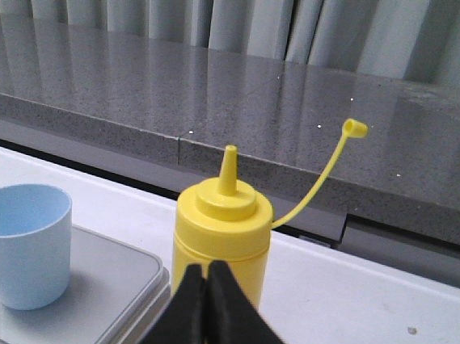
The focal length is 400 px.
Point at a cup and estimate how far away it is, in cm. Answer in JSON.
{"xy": [20, 241], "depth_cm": 27.9}
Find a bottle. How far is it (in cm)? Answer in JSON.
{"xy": [222, 231], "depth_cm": 22.6}
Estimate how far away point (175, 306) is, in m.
0.088
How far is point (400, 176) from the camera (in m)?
0.469
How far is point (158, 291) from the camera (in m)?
0.379
